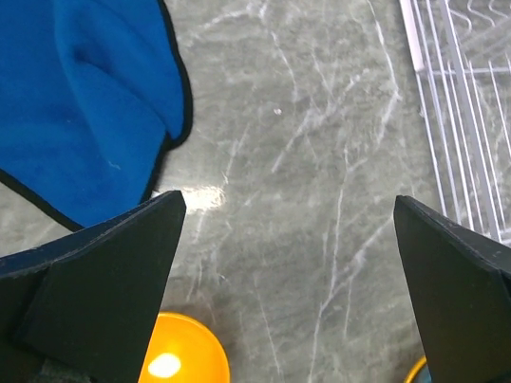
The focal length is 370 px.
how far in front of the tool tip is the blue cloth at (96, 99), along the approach 16.8 cm
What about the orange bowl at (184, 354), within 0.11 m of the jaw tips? No
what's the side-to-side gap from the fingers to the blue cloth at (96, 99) Left: 18.2 cm
